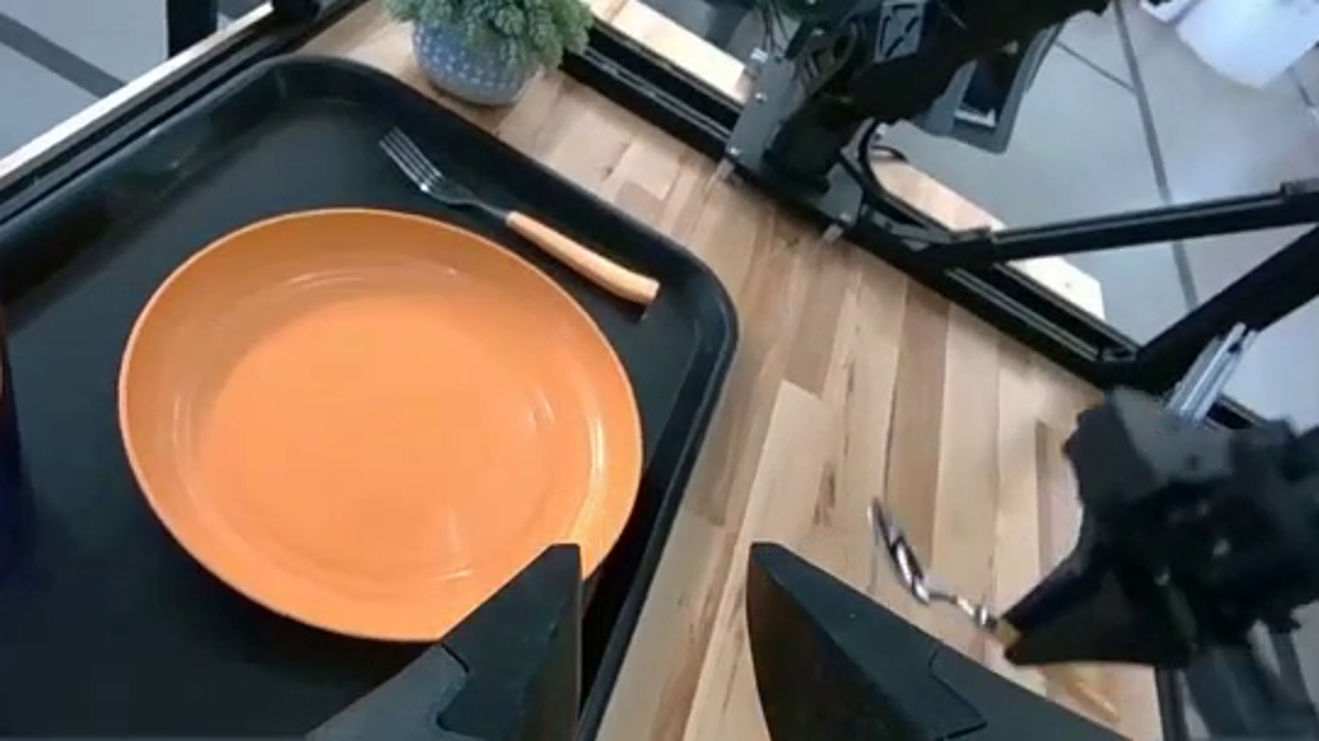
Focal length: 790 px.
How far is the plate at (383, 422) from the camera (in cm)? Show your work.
Actual span ≈ 24.4 cm
Edges: (155, 511), (593, 325)
Span in pixels = √((593 − 155)² + (511 − 325)²) = 476 px
Depth = focal length × actual span ÷ span in pixels = 790 × 24.4 ÷ 476 = 40.5 cm
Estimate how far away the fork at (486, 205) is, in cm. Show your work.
Actual span ≈ 21.1 cm
Edges: (381, 144), (651, 301)
Span in pixels = √((651 − 381)² + (301 − 144)²) = 312 px
Depth = focal length × actual span ÷ span in pixels = 790 × 21.1 ÷ 312 = 53.4 cm
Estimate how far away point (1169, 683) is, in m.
0.536
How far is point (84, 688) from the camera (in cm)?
29.8
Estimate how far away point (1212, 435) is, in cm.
30.0
